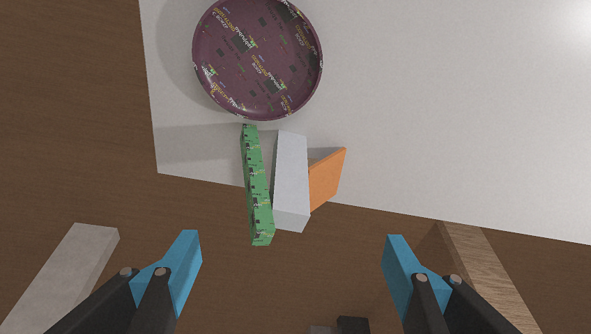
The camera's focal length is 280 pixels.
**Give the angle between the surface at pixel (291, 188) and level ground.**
About 90 deg

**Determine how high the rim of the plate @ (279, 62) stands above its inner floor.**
About 0.022 metres

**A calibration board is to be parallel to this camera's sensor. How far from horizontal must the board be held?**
About 42 deg

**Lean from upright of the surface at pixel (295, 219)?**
About 90 deg

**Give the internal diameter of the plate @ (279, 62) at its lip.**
About 0.203 metres

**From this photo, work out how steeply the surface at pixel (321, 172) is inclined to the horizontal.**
About 42 deg

